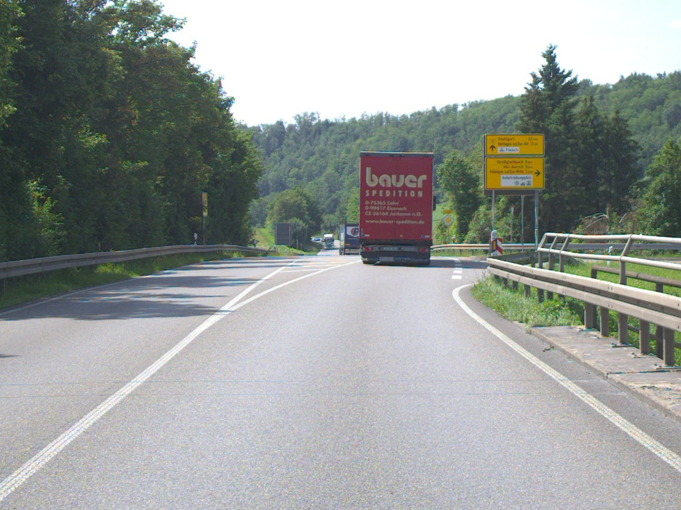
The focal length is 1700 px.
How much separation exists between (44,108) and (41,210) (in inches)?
219

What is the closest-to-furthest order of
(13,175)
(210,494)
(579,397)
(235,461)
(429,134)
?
(210,494), (235,461), (579,397), (13,175), (429,134)

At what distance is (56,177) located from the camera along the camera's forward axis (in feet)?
149

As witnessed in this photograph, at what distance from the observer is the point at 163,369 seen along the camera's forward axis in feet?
56.7

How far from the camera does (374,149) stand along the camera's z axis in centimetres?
5814

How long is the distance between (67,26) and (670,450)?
34601 mm

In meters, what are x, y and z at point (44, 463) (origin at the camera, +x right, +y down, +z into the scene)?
(-1.85, 1.30, 10.68)

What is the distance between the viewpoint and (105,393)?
49.2 feet

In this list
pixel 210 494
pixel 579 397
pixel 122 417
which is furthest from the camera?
pixel 579 397

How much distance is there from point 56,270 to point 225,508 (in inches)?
1141

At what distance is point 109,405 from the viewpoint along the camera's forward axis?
552 inches

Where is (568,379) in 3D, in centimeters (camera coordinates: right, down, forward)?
(219, 119, 1632)

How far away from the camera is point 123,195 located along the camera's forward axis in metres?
61.3

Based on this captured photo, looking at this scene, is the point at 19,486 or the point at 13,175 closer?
the point at 19,486

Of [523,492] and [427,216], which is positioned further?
[427,216]

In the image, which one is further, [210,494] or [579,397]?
[579,397]

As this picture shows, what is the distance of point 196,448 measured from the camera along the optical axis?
1134 centimetres

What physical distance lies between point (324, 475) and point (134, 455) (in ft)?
4.86

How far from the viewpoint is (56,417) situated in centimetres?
1312

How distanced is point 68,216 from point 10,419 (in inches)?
1470

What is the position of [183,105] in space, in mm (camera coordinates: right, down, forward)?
(-6455, -6116, 70099)

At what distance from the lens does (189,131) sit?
7894cm

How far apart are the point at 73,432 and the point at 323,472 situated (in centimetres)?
266
